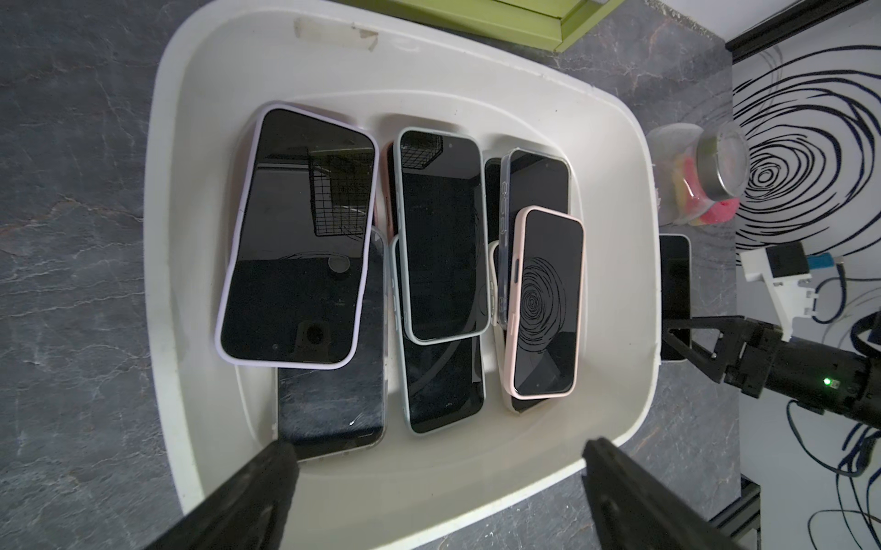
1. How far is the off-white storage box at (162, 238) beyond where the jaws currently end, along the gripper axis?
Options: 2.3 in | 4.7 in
2.3 in
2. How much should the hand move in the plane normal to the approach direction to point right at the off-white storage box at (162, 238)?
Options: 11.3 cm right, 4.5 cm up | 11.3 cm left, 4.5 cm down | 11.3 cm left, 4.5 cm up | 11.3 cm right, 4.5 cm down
11.3 cm left, 4.5 cm up
